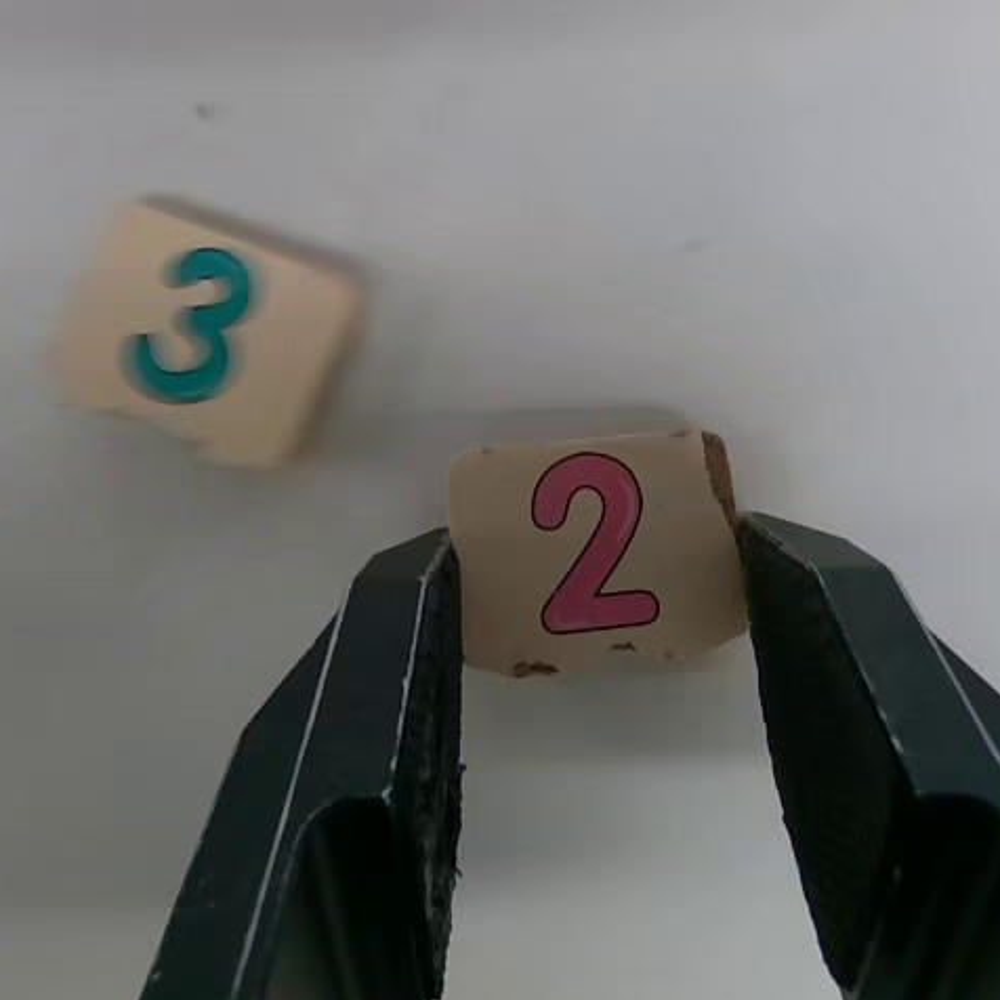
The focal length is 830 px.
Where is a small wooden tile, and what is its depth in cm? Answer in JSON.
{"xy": [206, 335], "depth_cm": 10.9}
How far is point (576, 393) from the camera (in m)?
0.107
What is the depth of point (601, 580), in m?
0.096
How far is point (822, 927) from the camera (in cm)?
7.3
